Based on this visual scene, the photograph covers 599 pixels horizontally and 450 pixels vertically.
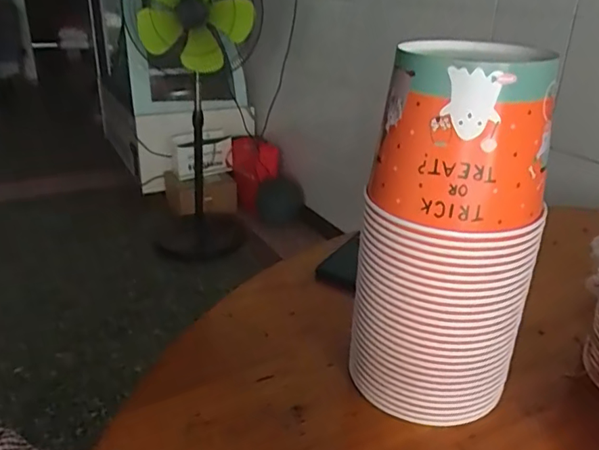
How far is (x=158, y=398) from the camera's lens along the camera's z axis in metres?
0.540

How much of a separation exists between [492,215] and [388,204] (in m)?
0.084

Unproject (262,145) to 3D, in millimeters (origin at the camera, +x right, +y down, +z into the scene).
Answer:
(-189, -410, 2729)

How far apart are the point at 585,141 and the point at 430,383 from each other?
113.4cm

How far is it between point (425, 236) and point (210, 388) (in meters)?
0.276

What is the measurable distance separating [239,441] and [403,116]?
32.7 centimetres

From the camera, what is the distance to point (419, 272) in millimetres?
472

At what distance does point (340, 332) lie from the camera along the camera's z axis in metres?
0.642

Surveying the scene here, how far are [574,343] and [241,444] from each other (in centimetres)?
41.2

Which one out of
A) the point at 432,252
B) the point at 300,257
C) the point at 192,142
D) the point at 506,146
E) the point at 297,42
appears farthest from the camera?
the point at 192,142

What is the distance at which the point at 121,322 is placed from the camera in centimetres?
183.1

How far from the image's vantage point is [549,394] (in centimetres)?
55.5

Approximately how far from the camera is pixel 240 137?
282.4cm

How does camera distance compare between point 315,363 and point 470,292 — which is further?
point 315,363

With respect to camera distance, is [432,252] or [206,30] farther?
[206,30]

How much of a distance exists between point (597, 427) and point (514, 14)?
4.251ft

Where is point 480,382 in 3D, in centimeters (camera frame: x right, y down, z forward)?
(17.7, 15.4, 51.6)

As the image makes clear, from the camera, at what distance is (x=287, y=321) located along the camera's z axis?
0.663 meters

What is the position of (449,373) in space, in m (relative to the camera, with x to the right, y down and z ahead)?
(0.145, 0.143, 0.509)

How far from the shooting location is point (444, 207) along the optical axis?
42.3cm

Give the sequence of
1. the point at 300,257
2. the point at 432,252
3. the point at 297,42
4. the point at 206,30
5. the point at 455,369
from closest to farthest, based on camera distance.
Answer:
the point at 432,252 → the point at 455,369 → the point at 300,257 → the point at 206,30 → the point at 297,42

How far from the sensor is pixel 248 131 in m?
2.781

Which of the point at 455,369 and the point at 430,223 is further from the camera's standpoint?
the point at 455,369
